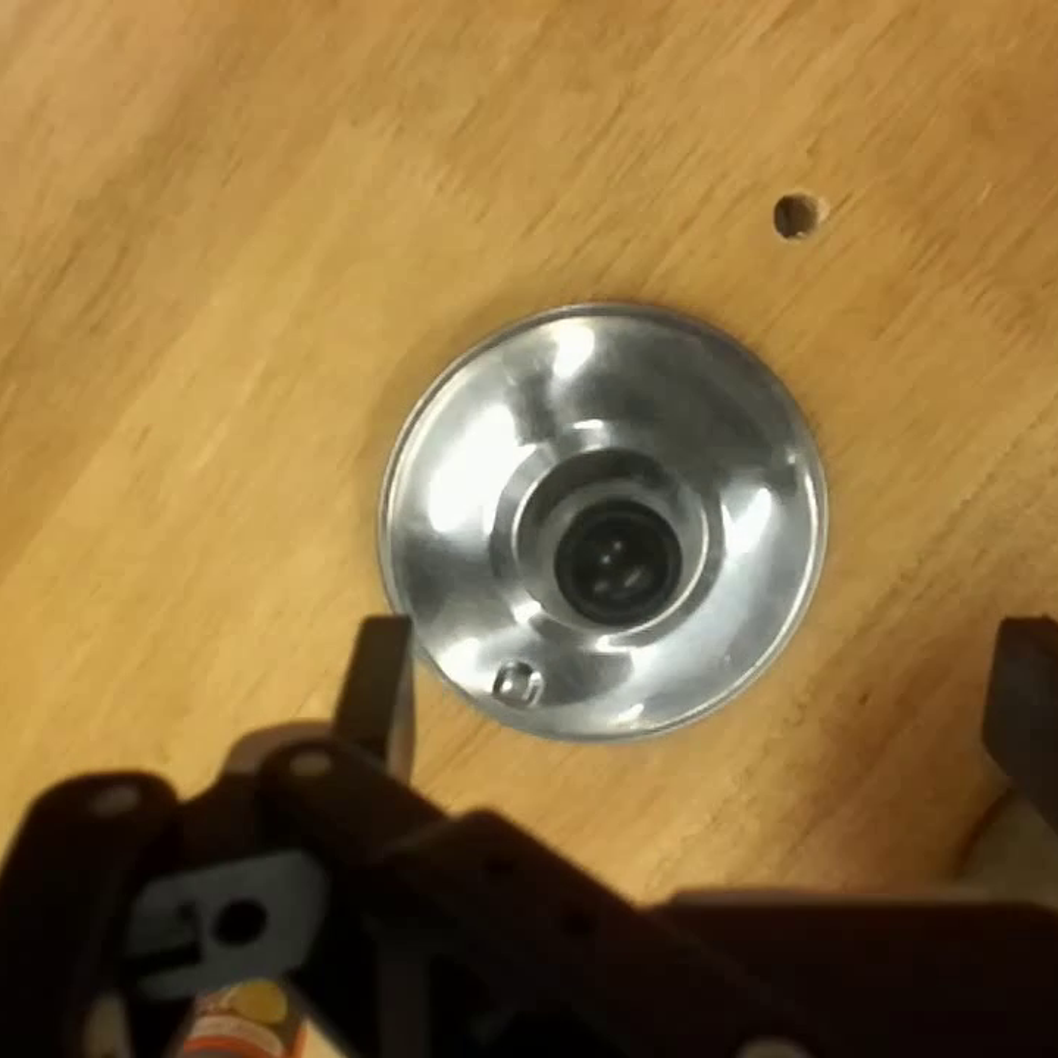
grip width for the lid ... 0.094 m
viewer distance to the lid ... 0.208 m
